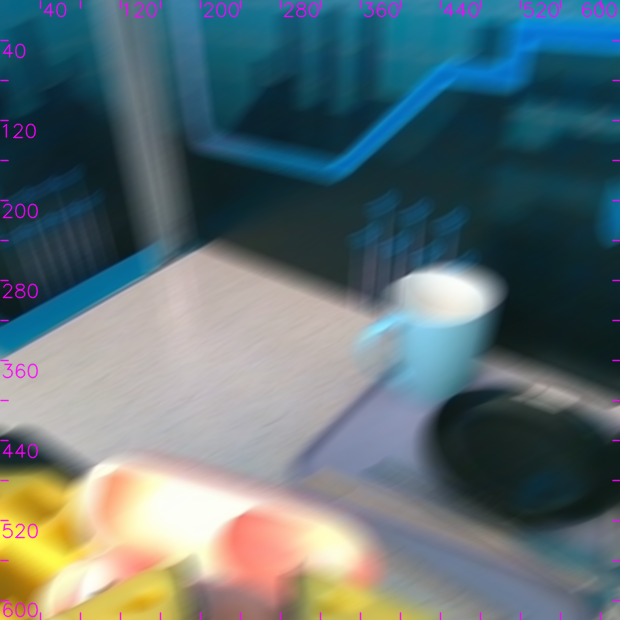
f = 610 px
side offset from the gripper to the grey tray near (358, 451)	10.3 cm right
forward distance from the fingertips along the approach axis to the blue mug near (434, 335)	38.7 cm
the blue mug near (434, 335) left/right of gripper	right
